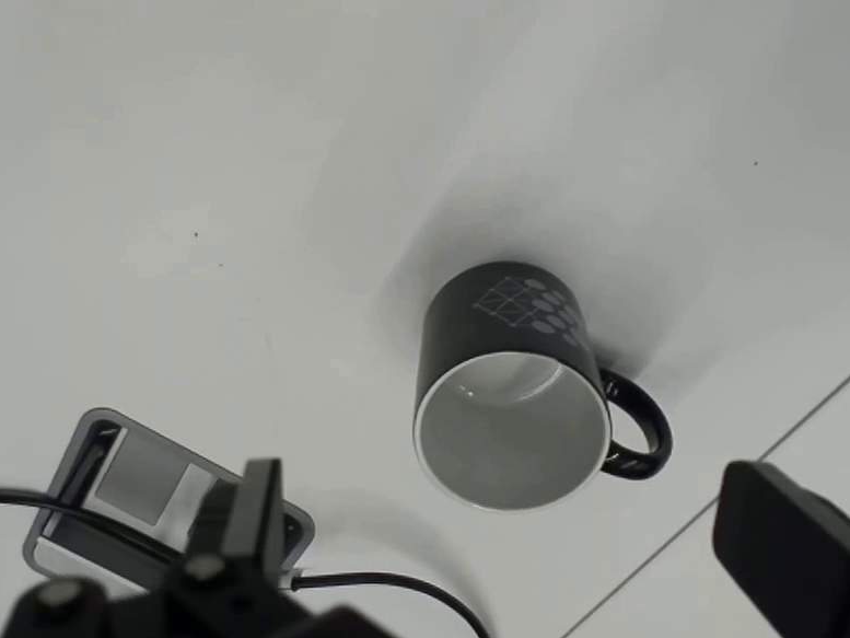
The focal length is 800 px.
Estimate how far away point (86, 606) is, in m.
0.103
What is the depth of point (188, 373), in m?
0.469
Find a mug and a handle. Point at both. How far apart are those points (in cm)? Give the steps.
Mug: pixel (515, 392), depth ≈ 43.3 cm
Handle: pixel (632, 463), depth ≈ 36.8 cm
Difference in the image plane ≈ 5.2 cm
Depth difference = 43.3 - 36.8 = 6.5 cm
Distance = √(difference in the image plane² + depth difference²) = √(5.2² + 6.5²) = 8.3 cm
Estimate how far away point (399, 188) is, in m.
0.397
